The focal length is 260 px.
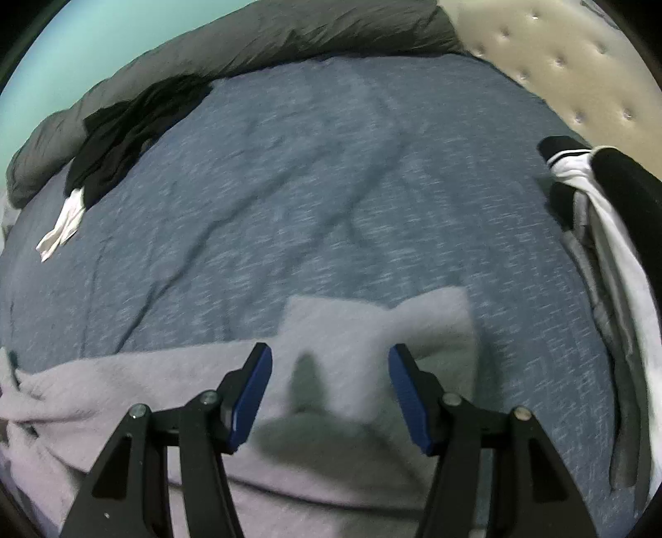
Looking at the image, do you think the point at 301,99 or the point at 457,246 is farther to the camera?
the point at 301,99

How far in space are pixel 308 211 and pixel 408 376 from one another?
0.592ft

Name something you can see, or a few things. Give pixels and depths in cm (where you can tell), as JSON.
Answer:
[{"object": "pale grey garment", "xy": [356, 331], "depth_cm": 16.0}, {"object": "padded headboard", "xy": [559, 54]}]

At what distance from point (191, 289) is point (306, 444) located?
0.161m

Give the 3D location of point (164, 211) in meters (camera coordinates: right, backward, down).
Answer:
(-0.205, -0.257, -0.089)

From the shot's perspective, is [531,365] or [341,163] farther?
[341,163]

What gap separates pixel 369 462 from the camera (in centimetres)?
11.7

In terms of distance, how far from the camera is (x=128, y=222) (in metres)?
0.259

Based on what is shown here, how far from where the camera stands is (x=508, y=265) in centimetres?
18.5

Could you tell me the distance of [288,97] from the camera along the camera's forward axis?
362 millimetres

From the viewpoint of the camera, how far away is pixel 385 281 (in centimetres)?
19.2

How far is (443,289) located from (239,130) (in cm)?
35.9

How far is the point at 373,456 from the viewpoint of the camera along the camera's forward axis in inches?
4.65

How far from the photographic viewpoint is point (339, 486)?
0.117 m

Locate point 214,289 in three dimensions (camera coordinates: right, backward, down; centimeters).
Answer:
(-9.9, -20.1, 0.5)

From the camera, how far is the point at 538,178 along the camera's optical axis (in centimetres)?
23.0

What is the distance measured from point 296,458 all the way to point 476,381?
0.129 metres
